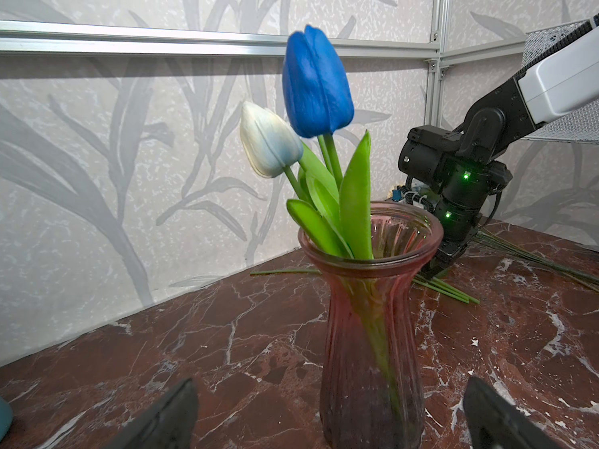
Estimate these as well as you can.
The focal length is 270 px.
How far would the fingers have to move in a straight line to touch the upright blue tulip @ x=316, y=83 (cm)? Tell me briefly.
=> roughly 10.9 centimeters
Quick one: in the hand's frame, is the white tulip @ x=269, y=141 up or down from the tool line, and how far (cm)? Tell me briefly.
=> 6.3 centimeters up in the wrist view.
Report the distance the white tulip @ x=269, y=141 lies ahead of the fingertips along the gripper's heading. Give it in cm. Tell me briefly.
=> Roughly 10.9 centimeters.
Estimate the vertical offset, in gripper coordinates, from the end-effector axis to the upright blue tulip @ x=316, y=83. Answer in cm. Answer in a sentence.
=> It's 9.1 centimeters up in the gripper's frame.
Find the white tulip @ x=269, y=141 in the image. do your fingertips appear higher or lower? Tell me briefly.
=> The fingertips are lower in the image.
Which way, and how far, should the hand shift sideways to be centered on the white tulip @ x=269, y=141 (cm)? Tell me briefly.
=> Just about 3.7 centimeters to the left.
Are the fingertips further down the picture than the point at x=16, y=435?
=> No.
